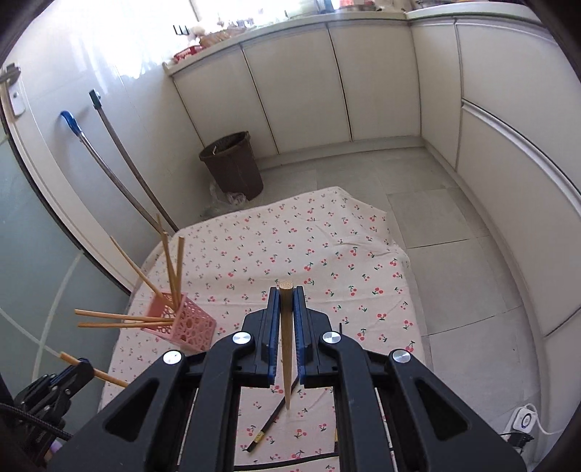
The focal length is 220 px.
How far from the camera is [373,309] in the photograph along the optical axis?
0.311 metres

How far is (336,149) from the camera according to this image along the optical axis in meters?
1.119

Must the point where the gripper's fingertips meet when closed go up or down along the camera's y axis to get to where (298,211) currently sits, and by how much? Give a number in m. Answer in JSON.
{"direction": "up", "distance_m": 0.100}

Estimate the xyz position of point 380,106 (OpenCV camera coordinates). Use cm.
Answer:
(46.4, -65.9, 89.6)

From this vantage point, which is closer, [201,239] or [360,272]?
[360,272]

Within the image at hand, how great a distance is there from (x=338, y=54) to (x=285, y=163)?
679 mm

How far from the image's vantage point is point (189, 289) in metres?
0.438

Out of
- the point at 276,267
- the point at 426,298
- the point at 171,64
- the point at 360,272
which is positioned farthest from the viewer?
the point at 171,64

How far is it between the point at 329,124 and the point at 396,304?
98.2 cm

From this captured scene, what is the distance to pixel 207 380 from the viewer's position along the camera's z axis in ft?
0.182

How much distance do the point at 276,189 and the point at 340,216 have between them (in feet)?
2.264

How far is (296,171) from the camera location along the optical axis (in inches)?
45.80

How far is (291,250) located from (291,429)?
0.312 meters

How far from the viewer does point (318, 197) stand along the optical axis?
516 millimetres

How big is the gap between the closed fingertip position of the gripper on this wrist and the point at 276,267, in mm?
281

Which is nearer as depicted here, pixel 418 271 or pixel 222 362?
pixel 222 362

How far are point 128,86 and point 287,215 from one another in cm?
85.8

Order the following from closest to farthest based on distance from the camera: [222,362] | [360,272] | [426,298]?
[222,362] → [360,272] → [426,298]

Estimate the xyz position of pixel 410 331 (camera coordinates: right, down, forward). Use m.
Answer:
(0.177, 0.132, 0.267)

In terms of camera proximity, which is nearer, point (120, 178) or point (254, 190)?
point (120, 178)

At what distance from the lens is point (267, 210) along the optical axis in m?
0.535

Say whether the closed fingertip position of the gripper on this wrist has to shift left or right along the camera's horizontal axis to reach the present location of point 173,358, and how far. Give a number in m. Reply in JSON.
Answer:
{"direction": "left", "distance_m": 0.041}

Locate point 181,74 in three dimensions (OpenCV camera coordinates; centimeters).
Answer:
(-53.9, -84.1, 81.3)

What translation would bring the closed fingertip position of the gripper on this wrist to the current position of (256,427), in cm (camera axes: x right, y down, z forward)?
(-4.3, 22.6, 9.9)

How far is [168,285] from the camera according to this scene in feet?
1.532

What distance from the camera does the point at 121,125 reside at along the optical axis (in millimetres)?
580

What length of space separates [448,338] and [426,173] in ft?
2.533
